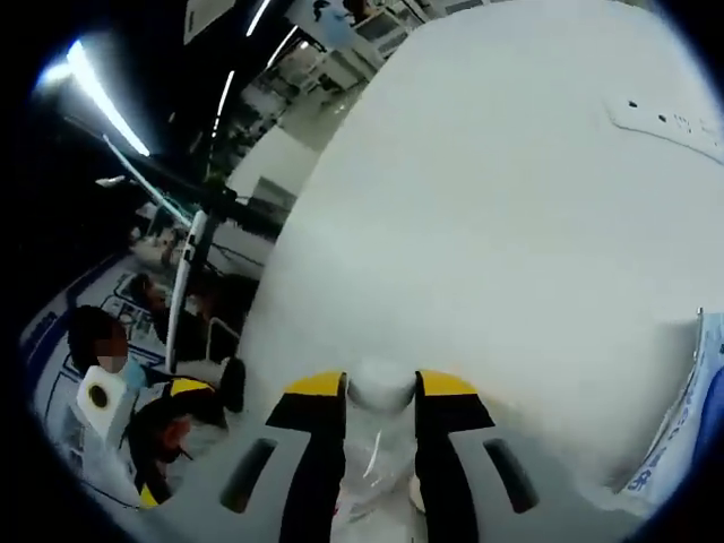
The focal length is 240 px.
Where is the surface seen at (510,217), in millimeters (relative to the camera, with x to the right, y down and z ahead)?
(95, -32, 147)

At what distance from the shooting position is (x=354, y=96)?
9.410ft

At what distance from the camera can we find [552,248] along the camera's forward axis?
0.12 metres

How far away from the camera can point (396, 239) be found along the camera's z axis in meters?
0.21

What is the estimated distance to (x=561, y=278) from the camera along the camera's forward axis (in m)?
0.11

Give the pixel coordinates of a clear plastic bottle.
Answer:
(378,390)

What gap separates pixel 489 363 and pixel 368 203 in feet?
0.67

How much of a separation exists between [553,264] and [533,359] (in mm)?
58

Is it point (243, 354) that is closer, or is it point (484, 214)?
point (484, 214)

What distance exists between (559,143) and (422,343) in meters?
0.19

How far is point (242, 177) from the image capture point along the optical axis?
1.74 meters

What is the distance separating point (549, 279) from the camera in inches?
4.59

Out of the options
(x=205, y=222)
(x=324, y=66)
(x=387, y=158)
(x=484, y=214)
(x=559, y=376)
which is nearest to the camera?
(x=559, y=376)

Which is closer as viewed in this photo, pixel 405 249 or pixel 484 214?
pixel 484 214

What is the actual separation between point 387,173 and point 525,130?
0.518ft

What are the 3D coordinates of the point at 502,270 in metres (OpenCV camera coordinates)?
(0.083, 0.005, 0.140)

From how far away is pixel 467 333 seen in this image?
14.1 cm

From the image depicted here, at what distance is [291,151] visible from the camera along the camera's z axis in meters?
1.60

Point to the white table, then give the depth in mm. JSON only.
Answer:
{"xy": [487, 226], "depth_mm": 158}
